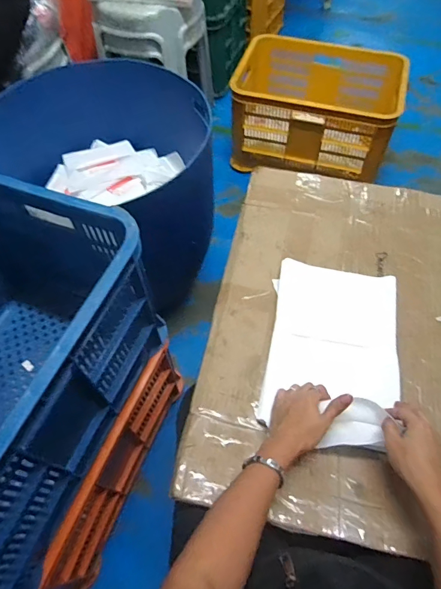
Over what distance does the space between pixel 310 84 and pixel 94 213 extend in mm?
1194

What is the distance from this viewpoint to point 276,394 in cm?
60.3

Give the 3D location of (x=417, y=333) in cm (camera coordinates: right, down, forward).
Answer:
(34.1, 6.8, 67.8)

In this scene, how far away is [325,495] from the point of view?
0.531 metres

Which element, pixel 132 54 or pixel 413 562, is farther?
pixel 132 54

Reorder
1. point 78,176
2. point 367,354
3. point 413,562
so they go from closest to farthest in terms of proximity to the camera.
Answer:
point 413,562, point 367,354, point 78,176

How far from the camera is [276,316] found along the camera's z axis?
2.234ft

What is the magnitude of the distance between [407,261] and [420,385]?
0.249 m

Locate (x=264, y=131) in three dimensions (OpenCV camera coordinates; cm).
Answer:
(14.2, -52.5, 126.2)

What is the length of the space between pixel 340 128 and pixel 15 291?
3.286 feet

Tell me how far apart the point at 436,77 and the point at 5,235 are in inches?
80.89

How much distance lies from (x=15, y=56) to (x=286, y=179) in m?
0.723

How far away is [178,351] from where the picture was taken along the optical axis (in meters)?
1.041

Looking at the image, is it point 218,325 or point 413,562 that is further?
point 218,325

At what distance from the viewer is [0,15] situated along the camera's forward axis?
0.885 metres

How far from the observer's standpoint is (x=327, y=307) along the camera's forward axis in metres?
0.694

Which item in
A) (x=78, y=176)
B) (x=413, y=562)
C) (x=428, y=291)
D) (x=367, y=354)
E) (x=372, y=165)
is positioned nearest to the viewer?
(x=413, y=562)

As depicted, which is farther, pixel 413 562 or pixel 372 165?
pixel 372 165

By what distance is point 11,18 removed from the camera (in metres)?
0.912

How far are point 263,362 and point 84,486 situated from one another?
34.6 centimetres

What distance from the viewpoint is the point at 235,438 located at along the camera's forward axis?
580mm

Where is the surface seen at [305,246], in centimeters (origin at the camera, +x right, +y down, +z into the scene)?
(16.9, -9.4, 77.4)

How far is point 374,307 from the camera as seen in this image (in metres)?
0.690
